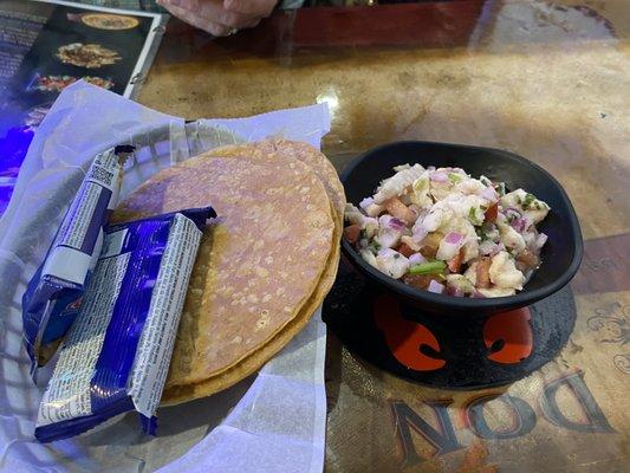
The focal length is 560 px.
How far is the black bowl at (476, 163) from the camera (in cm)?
33.8
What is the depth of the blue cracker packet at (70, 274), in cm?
25.8
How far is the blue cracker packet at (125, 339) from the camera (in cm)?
25.1
